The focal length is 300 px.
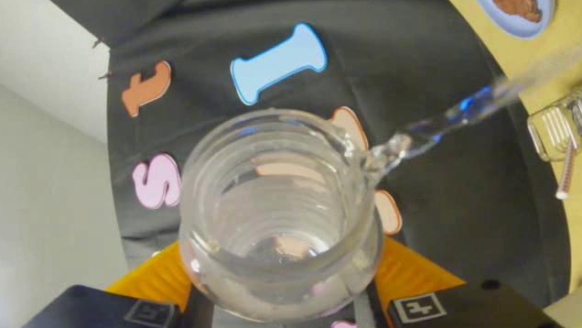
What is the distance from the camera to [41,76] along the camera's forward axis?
114.6cm

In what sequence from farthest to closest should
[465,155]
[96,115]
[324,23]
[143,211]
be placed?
1. [96,115]
2. [143,211]
3. [324,23]
4. [465,155]

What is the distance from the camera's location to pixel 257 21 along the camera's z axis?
33.22 inches

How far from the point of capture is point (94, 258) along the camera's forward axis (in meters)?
1.54

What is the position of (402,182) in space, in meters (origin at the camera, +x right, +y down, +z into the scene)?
(0.249, 0.056, 0.647)

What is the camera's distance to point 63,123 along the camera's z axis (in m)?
1.59

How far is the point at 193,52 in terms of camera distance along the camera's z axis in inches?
37.99

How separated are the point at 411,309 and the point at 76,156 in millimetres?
2146

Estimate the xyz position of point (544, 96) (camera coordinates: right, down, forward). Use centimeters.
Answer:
(43.9, -10.3, 36.9)

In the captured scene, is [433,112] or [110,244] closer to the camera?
[433,112]

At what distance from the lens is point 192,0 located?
0.83m

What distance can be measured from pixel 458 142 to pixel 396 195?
7.73 inches

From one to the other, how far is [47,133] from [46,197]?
18.85 inches

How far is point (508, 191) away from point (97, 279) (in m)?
2.10

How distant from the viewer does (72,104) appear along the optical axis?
145.9 cm

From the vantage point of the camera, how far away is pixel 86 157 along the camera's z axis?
5.635 feet

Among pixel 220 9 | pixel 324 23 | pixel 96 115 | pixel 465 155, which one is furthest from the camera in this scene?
pixel 96 115

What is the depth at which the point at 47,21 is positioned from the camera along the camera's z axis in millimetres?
816

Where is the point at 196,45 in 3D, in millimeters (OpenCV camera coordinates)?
(-343, -475, 956)

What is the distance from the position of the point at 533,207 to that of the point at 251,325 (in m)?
0.81

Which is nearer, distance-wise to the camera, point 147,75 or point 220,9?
point 220,9

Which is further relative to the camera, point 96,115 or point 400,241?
point 96,115

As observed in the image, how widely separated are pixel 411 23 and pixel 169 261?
79.5 centimetres
